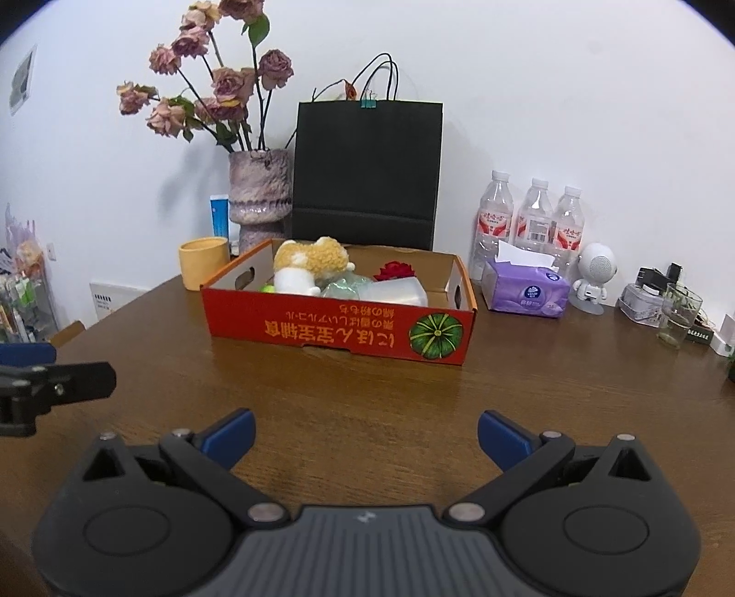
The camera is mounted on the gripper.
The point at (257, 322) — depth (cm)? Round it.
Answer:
~40 cm
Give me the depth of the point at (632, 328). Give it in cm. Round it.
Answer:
~52 cm
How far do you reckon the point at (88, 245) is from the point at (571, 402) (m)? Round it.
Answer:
~1.49 m
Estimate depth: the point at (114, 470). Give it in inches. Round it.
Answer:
~3 in
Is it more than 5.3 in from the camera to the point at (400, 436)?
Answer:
yes
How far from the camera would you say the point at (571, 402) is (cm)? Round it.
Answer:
~33 cm
